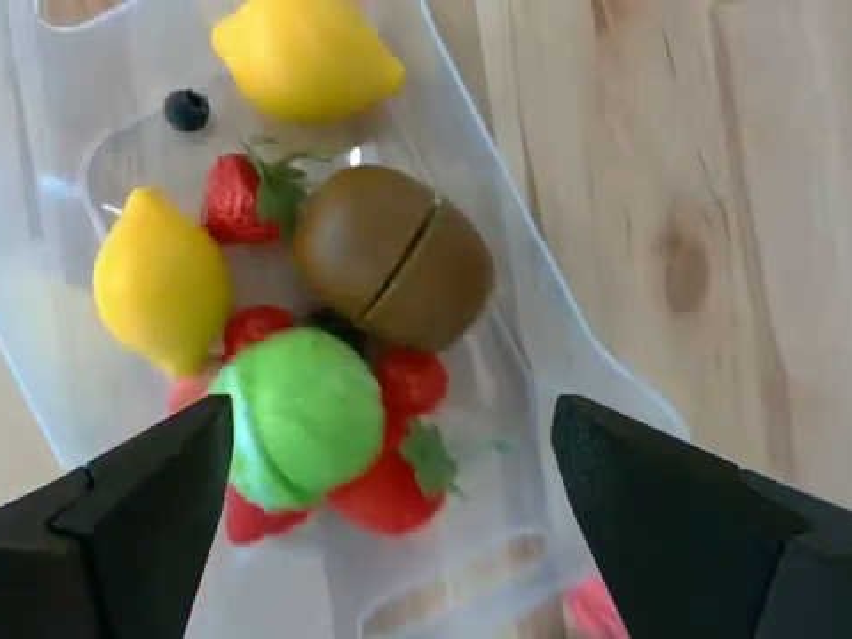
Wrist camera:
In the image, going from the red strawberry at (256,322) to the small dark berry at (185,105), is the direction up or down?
up
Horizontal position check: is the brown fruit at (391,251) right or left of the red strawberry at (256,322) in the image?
right
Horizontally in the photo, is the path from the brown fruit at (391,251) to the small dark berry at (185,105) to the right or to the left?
left
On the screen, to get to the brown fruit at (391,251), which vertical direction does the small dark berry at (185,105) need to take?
down
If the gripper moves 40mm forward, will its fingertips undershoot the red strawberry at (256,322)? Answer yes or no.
yes
